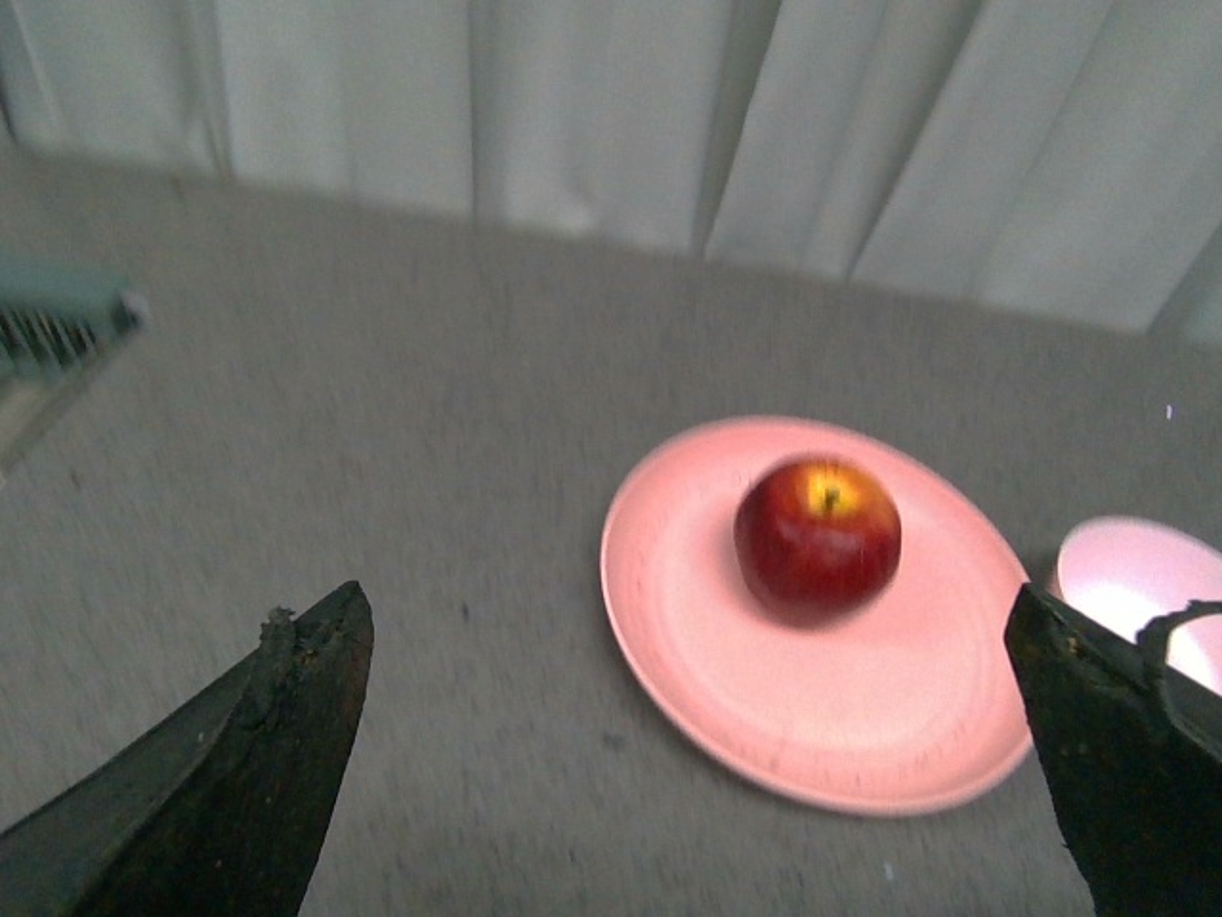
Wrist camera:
The way the apple must go, vertically in the frame, to land at the grey-green vented box seen at (x=65, y=316) is up.
To reach the bowl seen at (x=1127, y=572), the plate seen at (x=884, y=711) would have to move horizontally in the image, toward the right.
For horizontal centring in the image, the apple has to move to the left.
